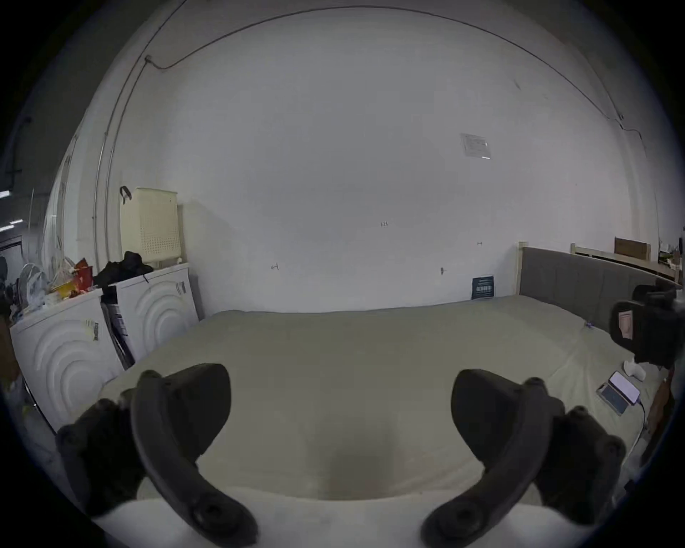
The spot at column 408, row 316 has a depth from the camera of 37.0in.
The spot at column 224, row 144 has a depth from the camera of 39.5in.
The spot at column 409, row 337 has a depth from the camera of 29.1in.
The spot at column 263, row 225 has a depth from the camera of 43.0in.
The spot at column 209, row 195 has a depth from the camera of 42.2in.
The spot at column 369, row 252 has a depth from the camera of 42.9in.
